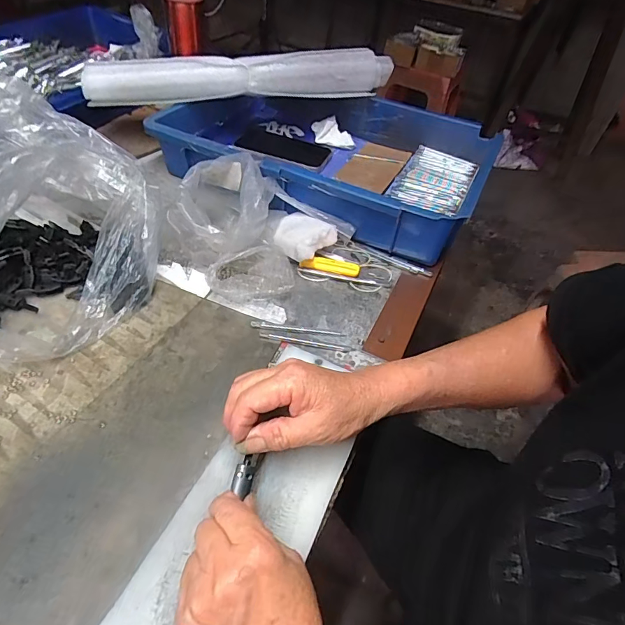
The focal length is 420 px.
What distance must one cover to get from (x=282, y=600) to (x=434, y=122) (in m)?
0.632

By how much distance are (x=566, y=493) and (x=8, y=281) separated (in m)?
0.493

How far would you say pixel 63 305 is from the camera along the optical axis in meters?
0.414

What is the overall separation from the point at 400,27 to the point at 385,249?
1640mm

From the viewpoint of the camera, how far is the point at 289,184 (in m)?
0.496

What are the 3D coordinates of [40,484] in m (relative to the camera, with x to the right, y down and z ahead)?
(-0.198, 0.125, 0.304)

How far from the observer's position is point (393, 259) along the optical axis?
0.505m

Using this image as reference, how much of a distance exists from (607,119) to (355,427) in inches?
83.94

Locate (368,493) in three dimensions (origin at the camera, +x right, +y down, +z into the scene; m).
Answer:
(0.058, 0.189, 0.435)

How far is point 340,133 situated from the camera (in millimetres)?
670

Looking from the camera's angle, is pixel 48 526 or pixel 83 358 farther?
pixel 83 358

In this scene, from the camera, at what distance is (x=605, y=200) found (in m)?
1.750

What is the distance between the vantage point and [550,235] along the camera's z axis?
5.101ft

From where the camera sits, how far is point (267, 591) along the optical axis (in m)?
0.220

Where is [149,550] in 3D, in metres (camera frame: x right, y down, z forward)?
(-0.109, 0.159, 0.279)

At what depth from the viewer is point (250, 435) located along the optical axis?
0.292 m

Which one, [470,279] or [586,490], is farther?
[470,279]

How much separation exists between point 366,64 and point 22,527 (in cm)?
66.4

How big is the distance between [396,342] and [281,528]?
204mm

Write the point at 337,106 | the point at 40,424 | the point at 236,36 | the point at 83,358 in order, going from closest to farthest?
the point at 40,424, the point at 83,358, the point at 337,106, the point at 236,36

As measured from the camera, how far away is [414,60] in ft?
4.543

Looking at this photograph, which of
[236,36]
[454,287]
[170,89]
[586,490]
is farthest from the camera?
[236,36]

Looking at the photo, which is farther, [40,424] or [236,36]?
[236,36]
